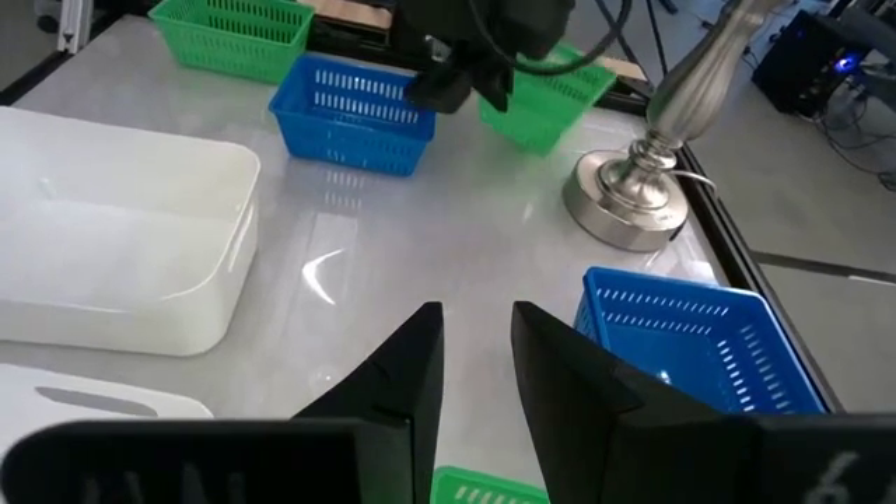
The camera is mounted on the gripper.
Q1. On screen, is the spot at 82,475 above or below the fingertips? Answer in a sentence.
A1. In the picture, the spot at 82,475 is below the fingertips.

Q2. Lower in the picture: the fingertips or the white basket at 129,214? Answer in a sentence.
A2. In the picture, the fingertips appear lower than the white basket at 129,214.

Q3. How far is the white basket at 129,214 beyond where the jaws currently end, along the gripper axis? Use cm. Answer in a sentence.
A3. The along-axis distance from the fingertips to the white basket at 129,214 works out to 25.7 cm.

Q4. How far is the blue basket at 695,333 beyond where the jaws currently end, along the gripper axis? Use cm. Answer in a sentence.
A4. The along-axis distance from the fingertips to the blue basket at 695,333 works out to 24.8 cm.

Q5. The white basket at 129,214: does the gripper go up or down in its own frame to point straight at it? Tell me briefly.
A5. You'd move down.

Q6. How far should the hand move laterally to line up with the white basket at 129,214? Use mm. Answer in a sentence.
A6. The TCP must translate sideways to align with the white basket at 129,214, by 267 mm to the left.

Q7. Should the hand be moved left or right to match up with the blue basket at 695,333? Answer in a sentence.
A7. To center on the blue basket at 695,333, the arm must translate right.

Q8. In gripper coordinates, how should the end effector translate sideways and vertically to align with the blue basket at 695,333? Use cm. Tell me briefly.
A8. Shift 20.3 cm to the right and 14.8 cm down.

